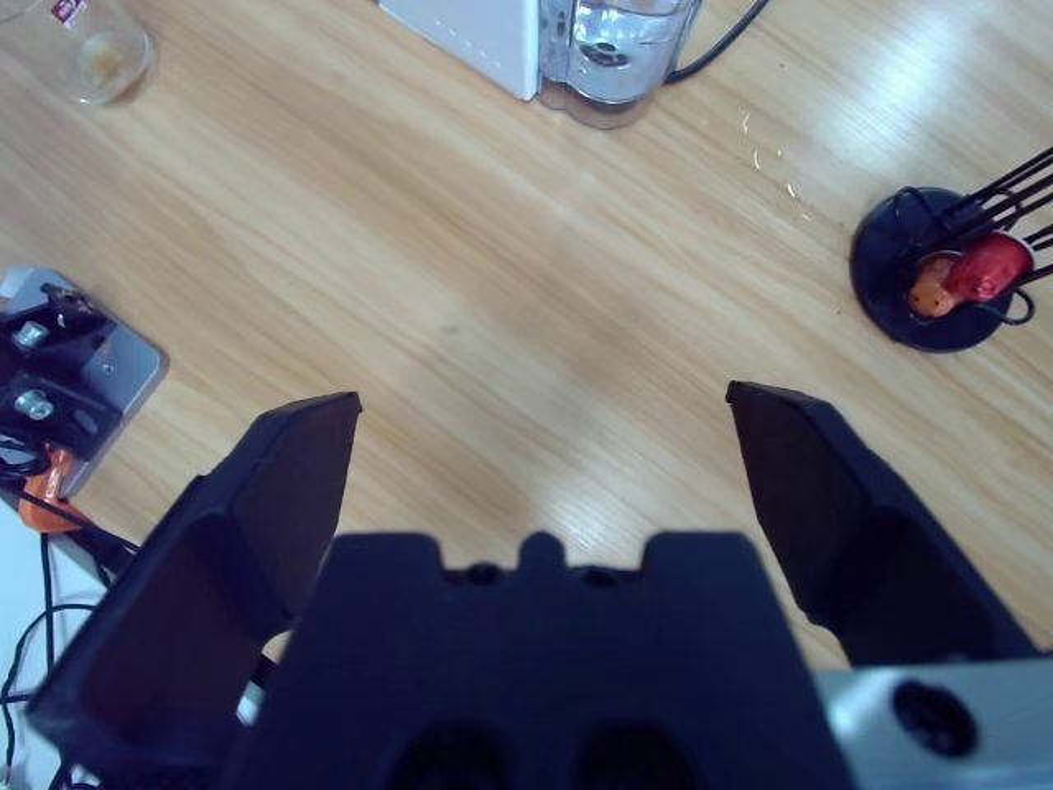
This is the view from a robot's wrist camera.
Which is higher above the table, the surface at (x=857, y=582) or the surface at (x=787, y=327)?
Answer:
the surface at (x=857, y=582)
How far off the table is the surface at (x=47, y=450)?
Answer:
2.6 centimetres
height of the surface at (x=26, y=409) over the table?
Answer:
4.1 centimetres
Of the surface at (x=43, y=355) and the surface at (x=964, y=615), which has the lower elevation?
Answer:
the surface at (x=43, y=355)
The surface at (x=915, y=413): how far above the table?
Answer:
0.0 centimetres
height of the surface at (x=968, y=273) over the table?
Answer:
6.3 centimetres
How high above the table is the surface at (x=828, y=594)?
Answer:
22.5 centimetres
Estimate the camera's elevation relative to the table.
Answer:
30.8 centimetres
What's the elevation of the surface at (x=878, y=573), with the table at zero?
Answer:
23.3 centimetres
